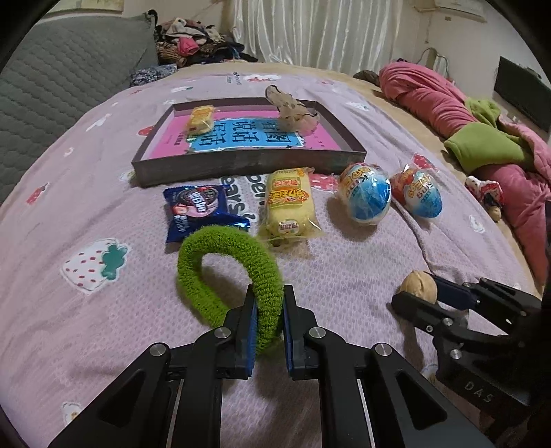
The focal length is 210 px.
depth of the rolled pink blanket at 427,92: 51.3 centimetres
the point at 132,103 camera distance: 42.6 centimetres
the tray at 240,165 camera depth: 23.8 centimetres
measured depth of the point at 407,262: 16.5 centimetres
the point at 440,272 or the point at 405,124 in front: the point at 440,272
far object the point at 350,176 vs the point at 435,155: the point at 435,155
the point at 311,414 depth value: 8.7 centimetres
